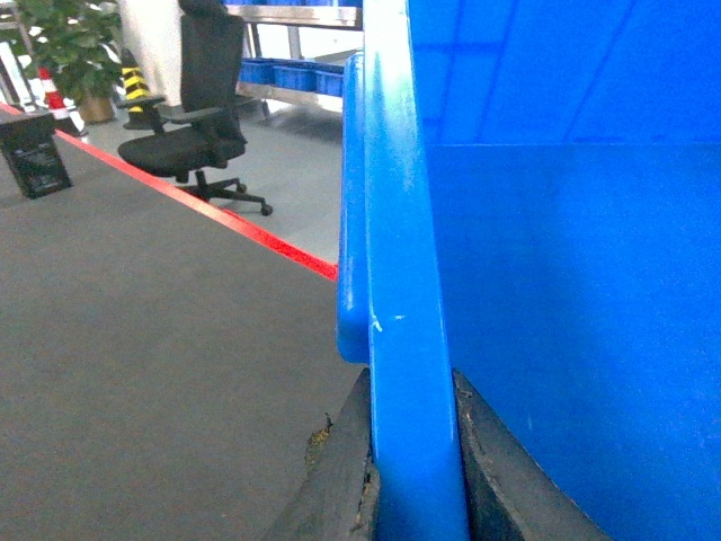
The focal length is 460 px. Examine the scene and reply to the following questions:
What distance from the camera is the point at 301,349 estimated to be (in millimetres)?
509

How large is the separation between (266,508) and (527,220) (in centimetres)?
29.3

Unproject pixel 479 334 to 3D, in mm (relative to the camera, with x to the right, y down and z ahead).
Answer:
(60, 29, 257)

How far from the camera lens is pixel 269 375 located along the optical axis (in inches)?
18.79

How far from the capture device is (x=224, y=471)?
0.388m

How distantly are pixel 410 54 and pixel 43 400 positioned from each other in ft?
1.643

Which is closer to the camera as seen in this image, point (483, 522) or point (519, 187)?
point (483, 522)

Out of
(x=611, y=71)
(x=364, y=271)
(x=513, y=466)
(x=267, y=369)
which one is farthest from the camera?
(x=267, y=369)

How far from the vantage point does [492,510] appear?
7.3 cm

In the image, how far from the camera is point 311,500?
0.069 metres

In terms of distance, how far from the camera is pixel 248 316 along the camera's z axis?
22.10 inches

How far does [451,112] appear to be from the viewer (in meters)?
0.300

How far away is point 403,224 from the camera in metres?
0.101

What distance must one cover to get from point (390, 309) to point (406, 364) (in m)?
0.012

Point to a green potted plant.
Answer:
[68,45]

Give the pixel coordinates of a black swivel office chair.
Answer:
(198, 107)

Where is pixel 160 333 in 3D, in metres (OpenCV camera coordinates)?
(-0.249, 0.060, 0.540)

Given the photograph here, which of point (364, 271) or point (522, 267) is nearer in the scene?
point (364, 271)

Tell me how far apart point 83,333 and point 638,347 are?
22.51 inches

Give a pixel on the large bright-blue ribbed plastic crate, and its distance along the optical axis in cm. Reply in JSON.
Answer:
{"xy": [563, 316], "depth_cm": 26.4}

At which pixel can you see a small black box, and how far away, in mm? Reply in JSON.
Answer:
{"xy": [35, 152], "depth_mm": 850}
